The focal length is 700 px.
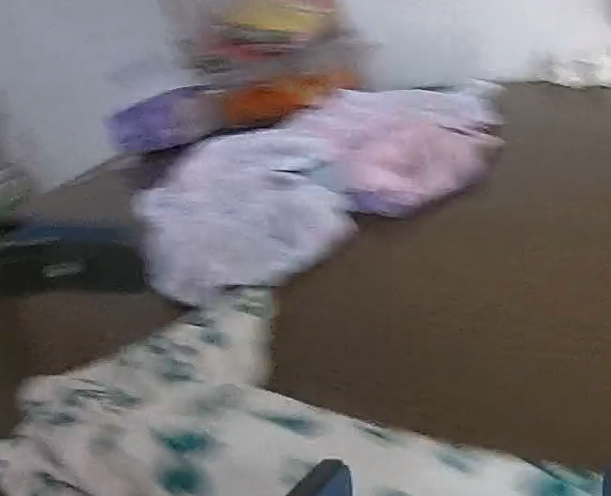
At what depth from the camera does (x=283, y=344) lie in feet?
1.16

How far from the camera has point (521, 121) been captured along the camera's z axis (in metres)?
0.55

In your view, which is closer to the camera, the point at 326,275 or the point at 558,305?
the point at 558,305

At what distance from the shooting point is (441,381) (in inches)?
11.31

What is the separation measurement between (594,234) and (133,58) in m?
0.84

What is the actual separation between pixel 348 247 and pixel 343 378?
0.431 ft

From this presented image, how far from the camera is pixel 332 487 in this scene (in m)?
0.12

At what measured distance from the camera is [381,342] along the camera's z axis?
0.33 m

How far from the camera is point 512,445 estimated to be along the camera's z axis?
23.9 cm

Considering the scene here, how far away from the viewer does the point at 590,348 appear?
274 millimetres

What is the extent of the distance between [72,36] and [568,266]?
64.28 inches

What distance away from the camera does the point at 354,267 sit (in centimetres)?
40.1

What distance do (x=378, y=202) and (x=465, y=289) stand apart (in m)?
0.12

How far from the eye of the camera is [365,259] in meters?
0.41

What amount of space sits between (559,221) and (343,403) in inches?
6.87

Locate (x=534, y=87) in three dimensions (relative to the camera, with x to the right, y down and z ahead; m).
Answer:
(0.208, -0.154, 0.618)

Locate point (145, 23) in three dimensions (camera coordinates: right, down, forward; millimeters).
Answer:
(-263, -347, 1042)

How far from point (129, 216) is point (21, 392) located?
25.9cm

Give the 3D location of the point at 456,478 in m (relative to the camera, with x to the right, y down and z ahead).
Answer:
(0.044, 0.070, 0.201)
